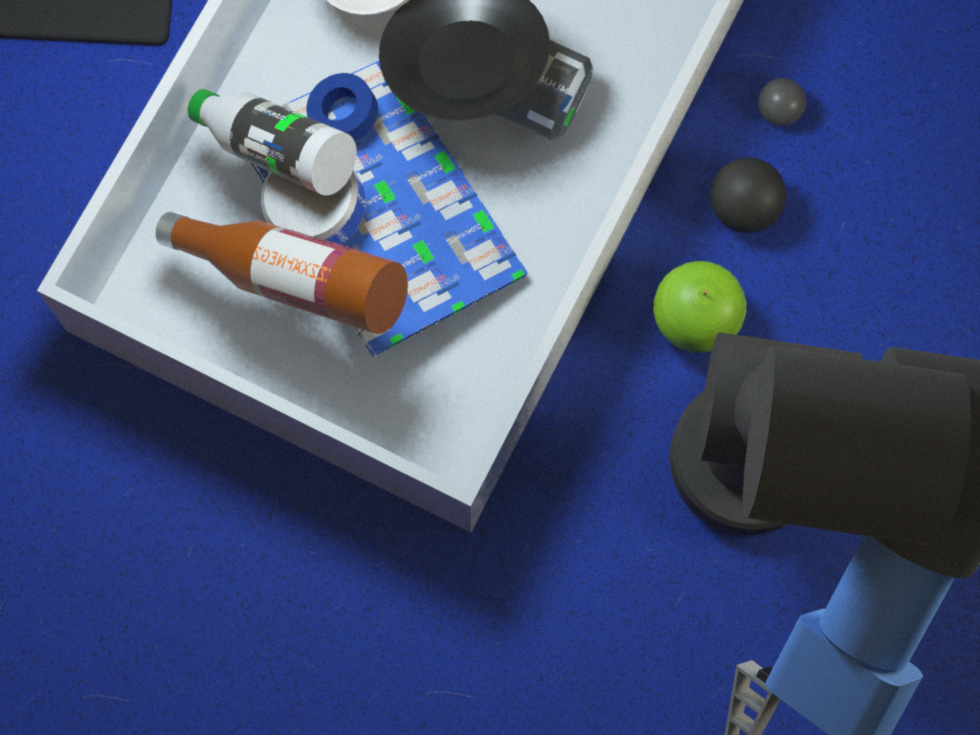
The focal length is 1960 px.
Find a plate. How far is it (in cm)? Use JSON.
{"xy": [463, 55], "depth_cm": 169.7}
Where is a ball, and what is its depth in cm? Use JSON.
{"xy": [782, 101], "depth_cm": 174.5}
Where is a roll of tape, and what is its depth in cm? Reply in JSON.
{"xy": [341, 90], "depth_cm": 171.3}
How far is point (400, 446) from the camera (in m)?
1.700
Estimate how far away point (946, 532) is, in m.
1.096
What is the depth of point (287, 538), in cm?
168.2
